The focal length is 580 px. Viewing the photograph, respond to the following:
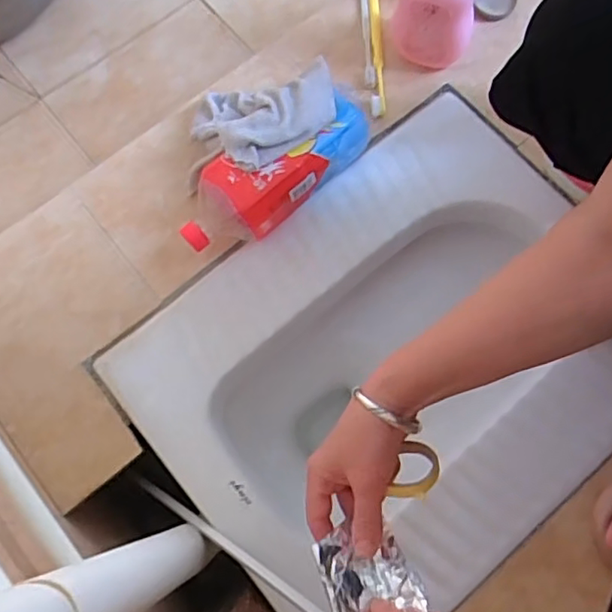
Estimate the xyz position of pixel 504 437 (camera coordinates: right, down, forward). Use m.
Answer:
(0.205, 0.136, 0.581)

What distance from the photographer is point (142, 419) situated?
1.960 feet

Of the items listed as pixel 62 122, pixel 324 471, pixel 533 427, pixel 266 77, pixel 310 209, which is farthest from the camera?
pixel 62 122

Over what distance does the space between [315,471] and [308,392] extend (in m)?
0.320

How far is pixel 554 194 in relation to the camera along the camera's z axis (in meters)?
0.651

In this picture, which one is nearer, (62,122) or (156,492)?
(156,492)

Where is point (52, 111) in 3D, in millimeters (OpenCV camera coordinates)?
(-393, -302, 932)

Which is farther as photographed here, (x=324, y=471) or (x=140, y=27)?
(x=140, y=27)

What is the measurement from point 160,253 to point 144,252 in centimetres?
1.8

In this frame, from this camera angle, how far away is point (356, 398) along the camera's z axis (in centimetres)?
39.5

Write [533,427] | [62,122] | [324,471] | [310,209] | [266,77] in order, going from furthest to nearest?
[62,122] → [266,77] → [310,209] → [533,427] → [324,471]

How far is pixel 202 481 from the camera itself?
575 millimetres

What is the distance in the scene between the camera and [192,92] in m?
0.934

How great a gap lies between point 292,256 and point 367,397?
0.902 feet

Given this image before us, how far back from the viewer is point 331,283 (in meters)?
0.631

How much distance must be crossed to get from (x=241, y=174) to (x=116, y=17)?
59.8cm

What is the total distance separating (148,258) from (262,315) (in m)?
0.145

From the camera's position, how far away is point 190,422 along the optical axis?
597 millimetres

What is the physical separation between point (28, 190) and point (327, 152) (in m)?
0.538

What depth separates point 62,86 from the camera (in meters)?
0.959

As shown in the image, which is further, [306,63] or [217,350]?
[306,63]

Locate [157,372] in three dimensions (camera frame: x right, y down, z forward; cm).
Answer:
(-15.3, 6.9, 60.9)

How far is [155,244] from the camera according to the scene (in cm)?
65.7
